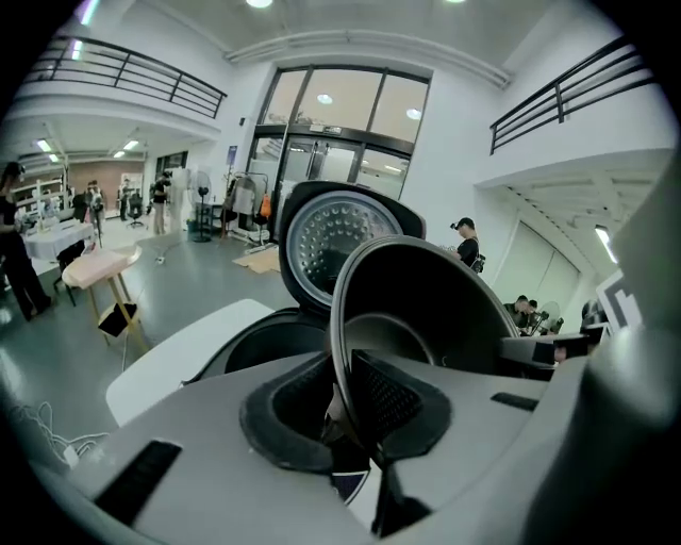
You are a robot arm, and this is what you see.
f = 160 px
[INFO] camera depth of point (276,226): 338 cm
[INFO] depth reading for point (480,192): 213 cm
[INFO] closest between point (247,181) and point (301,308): point (301,308)
